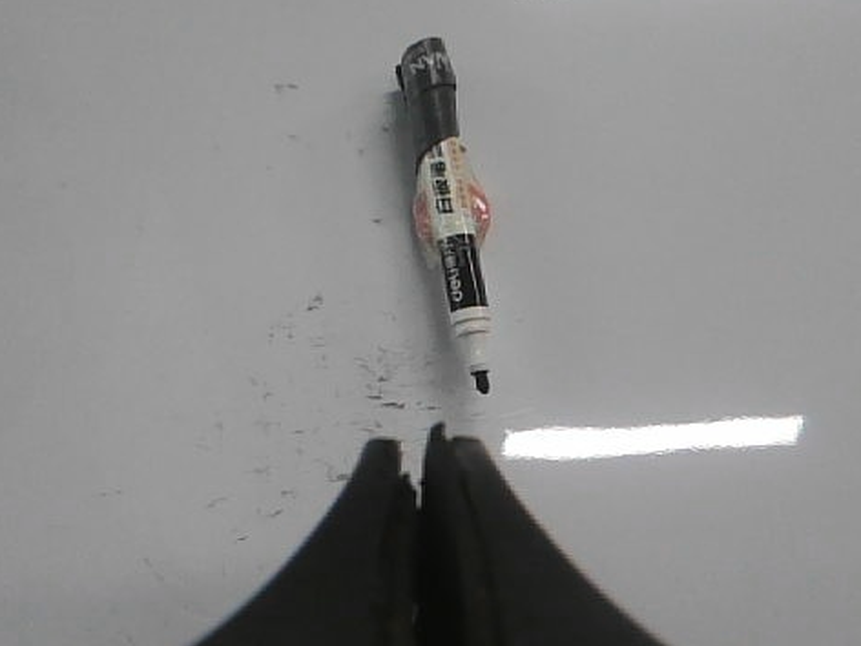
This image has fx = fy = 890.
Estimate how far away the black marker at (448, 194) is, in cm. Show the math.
True size: about 12.9 cm
Endpoints: (428, 38), (472, 377)
Apparent size = sqrt((472 - 428)^2 + (377 - 38)^2) = 342 px
Depth = focal length * true size / apparent size = 890 * 12.9 / 342 = 33.6 cm
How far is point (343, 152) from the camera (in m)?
0.362
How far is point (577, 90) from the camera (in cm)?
36.6
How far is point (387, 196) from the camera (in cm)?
35.8
